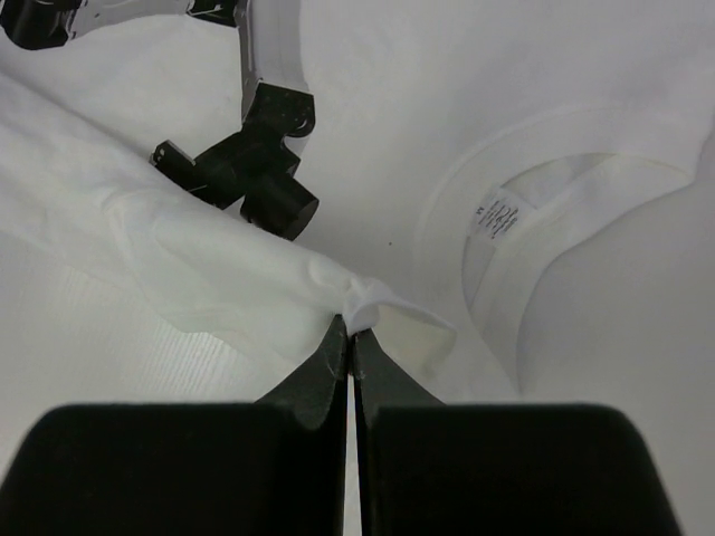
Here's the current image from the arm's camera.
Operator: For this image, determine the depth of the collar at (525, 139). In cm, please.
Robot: 24.1
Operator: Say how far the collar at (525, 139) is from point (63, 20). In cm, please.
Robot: 30.0
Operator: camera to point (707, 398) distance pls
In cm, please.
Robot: 22.8
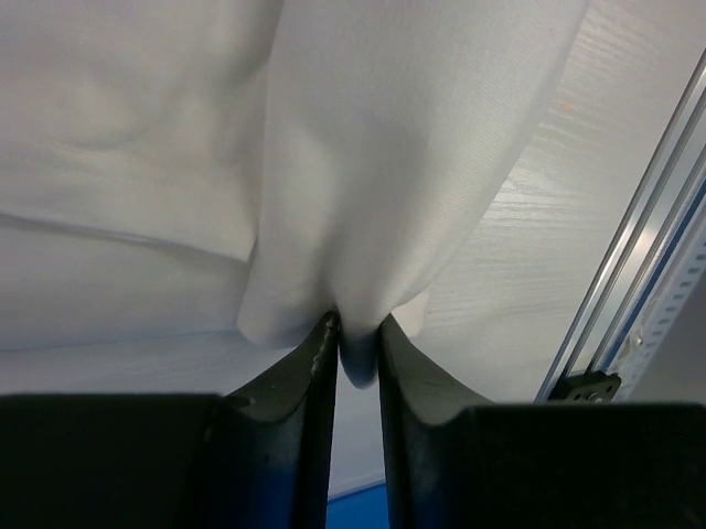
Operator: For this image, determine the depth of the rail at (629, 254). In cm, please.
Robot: 27.0
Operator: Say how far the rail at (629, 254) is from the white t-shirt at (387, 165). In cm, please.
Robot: 21.9
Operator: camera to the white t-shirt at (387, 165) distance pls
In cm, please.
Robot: 12.4
